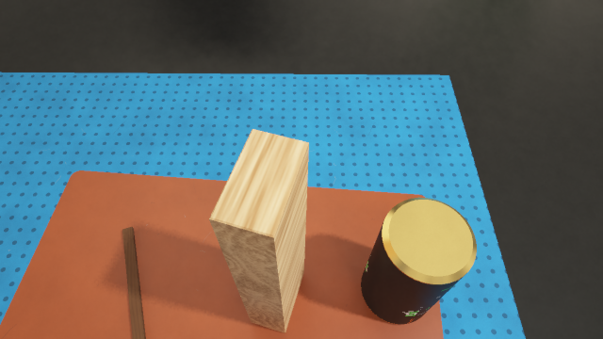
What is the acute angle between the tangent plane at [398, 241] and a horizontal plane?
0°
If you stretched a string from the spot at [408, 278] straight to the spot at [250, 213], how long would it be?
135 mm
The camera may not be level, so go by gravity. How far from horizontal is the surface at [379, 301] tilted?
90°
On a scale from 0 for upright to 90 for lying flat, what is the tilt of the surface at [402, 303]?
0°
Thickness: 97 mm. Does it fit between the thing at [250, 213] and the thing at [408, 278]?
no
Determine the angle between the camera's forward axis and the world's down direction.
34°
